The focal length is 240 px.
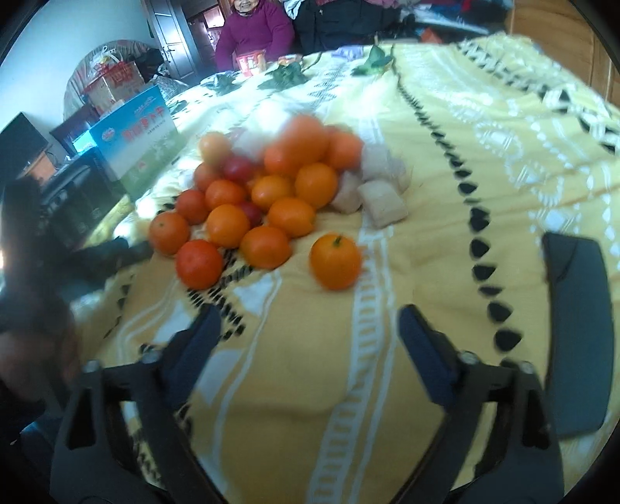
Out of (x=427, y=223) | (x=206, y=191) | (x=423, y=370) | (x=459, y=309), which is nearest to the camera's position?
(x=423, y=370)

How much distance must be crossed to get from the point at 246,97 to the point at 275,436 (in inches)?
25.98

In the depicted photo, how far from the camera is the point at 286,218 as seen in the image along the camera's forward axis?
0.18 meters

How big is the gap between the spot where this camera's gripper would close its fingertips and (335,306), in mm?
22

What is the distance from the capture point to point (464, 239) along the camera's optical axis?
0.14m

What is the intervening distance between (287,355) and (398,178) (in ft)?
0.51

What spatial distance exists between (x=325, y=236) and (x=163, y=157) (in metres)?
0.38

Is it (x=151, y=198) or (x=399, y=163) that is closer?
(x=399, y=163)

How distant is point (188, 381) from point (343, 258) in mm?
101

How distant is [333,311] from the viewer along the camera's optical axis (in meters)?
0.14

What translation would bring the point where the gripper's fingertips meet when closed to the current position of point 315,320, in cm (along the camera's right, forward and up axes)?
(0.5, 1.0, -0.9)

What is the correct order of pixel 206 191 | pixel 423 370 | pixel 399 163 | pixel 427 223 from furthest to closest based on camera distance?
1. pixel 206 191
2. pixel 399 163
3. pixel 427 223
4. pixel 423 370

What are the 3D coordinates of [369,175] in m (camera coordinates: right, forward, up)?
(0.050, 0.177, 0.056)

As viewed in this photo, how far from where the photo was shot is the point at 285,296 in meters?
0.16

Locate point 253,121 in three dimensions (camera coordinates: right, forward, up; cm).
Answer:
(-9.3, 37.1, 21.9)

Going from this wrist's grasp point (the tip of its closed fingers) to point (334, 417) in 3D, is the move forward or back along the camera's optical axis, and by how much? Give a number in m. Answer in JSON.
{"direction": "back", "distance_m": 0.034}

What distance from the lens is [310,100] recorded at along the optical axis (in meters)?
0.41

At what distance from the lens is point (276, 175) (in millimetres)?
214

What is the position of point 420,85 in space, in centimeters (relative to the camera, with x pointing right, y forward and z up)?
(23.6, 36.7, 33.1)

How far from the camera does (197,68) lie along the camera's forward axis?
1.92 metres

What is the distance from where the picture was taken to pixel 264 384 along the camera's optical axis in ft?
0.34

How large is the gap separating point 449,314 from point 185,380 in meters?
0.14

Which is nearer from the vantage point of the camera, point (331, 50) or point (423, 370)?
point (423, 370)

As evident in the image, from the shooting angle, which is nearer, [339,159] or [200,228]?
[339,159]

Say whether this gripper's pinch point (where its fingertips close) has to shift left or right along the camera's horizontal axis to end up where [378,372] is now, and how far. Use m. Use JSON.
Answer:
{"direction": "right", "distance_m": 0.037}

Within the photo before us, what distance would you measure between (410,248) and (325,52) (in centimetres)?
115.2

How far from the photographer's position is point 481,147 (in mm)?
202
